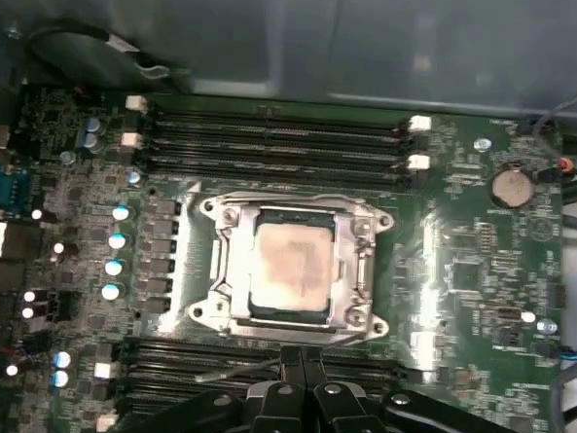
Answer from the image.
camera distance point (78, 367) minus point (439, 51)	36 millimetres
direct distance the round coin battery at (511, 185)–the cpu cover at (363, 270)	91 millimetres
the cpu cover at (363, 270) depth from viewpoint	198 millimetres
the green motherboard at (476, 270) depth from viewpoint	205 millimetres
distance camera to the round coin battery at (511, 185)	205 millimetres
